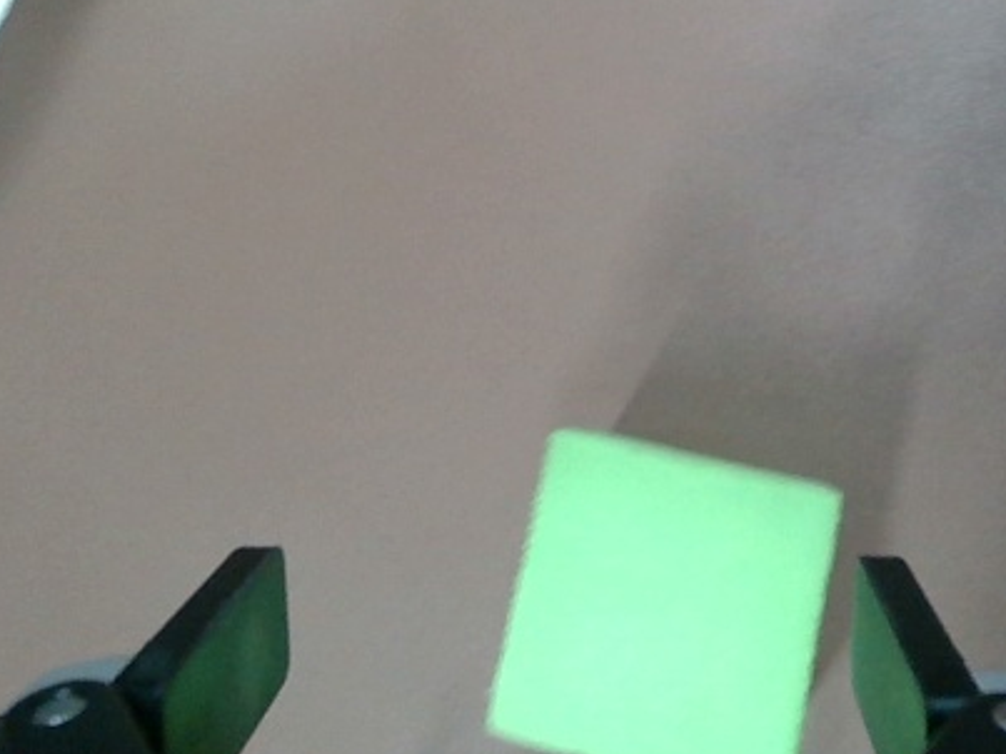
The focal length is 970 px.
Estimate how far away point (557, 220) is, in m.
0.276
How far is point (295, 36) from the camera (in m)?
0.308
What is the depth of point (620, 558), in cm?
19.3
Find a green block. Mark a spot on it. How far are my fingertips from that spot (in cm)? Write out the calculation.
Where the fingertips would meet: pixel (571, 606), depth ≈ 16.4 cm
Green block: pixel (672, 610), depth ≈ 18.9 cm
Forward = object depth - fingertip depth = 18.9 - 16.4 = 2.5 cm
Right of the fingertips ≈ 1.8 cm
Down from the fingertips ≈ 1.0 cm
Total distance = √(forward² + right² + down²) = √(2.5² + 1.8² + 1.0²) = 3.2 cm
